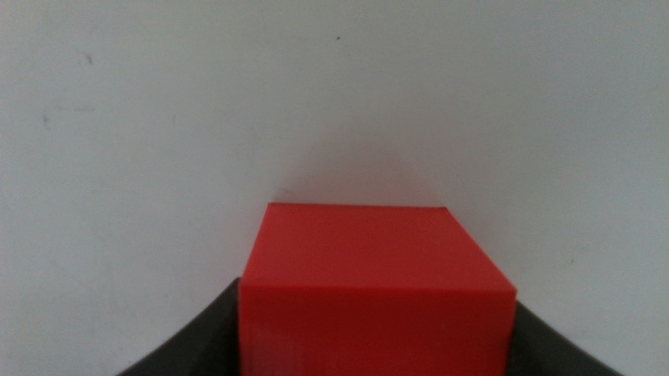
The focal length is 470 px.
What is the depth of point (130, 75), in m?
0.121
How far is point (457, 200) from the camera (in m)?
0.134
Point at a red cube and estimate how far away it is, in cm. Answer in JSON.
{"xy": [372, 287], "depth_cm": 8.8}
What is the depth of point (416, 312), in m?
0.089
